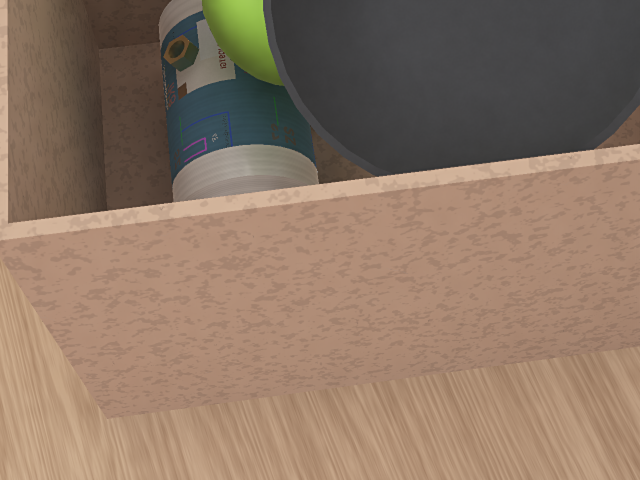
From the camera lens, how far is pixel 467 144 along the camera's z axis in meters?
0.371

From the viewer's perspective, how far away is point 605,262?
1.204ft

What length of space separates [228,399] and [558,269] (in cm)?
15.7

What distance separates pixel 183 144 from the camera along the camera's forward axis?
43.9 cm

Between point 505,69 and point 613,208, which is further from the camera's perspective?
point 505,69

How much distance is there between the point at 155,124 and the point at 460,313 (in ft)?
0.645

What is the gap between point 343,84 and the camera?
38.1 centimetres

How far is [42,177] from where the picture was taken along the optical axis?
1.149ft

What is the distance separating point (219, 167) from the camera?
1.390 feet

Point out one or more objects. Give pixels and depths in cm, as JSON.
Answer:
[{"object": "nut", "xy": [181, 53], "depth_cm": 44.5}]

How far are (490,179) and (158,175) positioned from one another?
0.763 ft

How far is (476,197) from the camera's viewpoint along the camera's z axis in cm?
30.9

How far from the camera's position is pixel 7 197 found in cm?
29.9

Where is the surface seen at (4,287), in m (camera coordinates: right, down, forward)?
(-0.144, 0.022, 0.473)

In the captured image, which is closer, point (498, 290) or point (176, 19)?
point (498, 290)

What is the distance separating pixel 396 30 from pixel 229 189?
0.310ft

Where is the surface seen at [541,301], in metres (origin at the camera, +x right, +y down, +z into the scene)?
(0.084, 0.023, 0.392)
